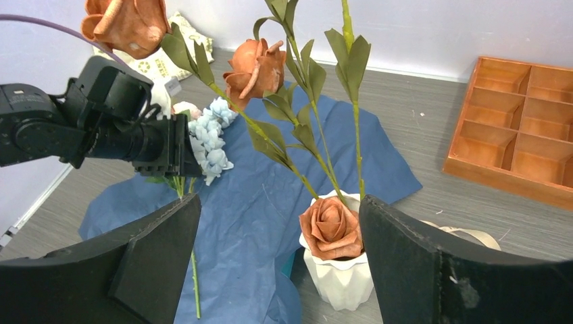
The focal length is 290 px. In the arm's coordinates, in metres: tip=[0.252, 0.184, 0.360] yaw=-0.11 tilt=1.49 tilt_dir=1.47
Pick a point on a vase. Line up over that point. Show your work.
Vase: pixel (342, 283)
Spot straight below the gripper: (326, 311)
Offset right in the picture ≈ 0.028 m
Offset up in the picture ≈ -0.007 m, ignoring height (the point only appears above the landing spot because of the viewpoint)
Picture right, in the arm's axes = (cos(yaw), sin(yaw)) = (cos(-0.11), sin(-0.11)) = (0.994, -0.110)
Picture up, in the arm's axes = (-sin(yaw), cos(yaw)) = (0.110, 0.994)
Move = offset right × picture right + offset up × picture up = 0.028 × (0.994, -0.110) + (-0.007) × (0.110, 0.994) = (0.027, -0.010) m
Goal = tip + move = (0.252, 0.184) + (0.027, -0.010) = (0.279, 0.174) m
Distance to move = √(0.027² + (-0.010)²) = 0.029 m
Lined up before moving (within 0.02 m)? 0.029 ≥ 0.02, so no
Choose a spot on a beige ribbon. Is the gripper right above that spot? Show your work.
Beige ribbon: pixel (482, 236)
Spot straight below the gripper: (326, 311)
Offset right in the picture ≈ 0.233 m
Offset up in the picture ≈ 0.082 m
Picture right, in the arm's axes = (cos(yaw), sin(yaw)) = (cos(-0.11), sin(-0.11)) = (0.994, -0.110)
Picture up, in the arm's axes = (-sin(yaw), cos(yaw)) = (0.110, 0.994)
Move = offset right × picture right + offset up × picture up = 0.233 × (0.994, -0.110) + 0.082 × (0.110, 0.994) = (0.241, 0.056) m
Goal = tip + move = (0.252, 0.184) + (0.241, 0.056) = (0.493, 0.240) m
Distance to move = √(0.241² + 0.056²) = 0.247 m
Lined up (within 0.02 m)? 0.247 ≥ 0.02, so no
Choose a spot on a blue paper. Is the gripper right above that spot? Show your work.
Blue paper: pixel (255, 200)
Spot straight below the gripper: (326, 311)
Offset right in the picture ≈ -0.112 m
Offset up in the picture ≈ 0.189 m
Picture right, in the arm's axes = (cos(yaw), sin(yaw)) = (cos(-0.11), sin(-0.11)) = (0.994, -0.110)
Picture up, in the arm's axes = (-sin(yaw), cos(yaw)) = (0.110, 0.994)
Move = offset right × picture right + offset up × picture up = -0.112 × (0.994, -0.110) + 0.189 × (0.110, 0.994) = (-0.091, 0.200) m
Goal = tip + move = (0.252, 0.184) + (-0.091, 0.200) = (0.161, 0.384) m
Distance to move = √((-0.091)² + 0.200²) = 0.220 m
Lined up (within 0.02 m)? 0.220 ≥ 0.02, so no
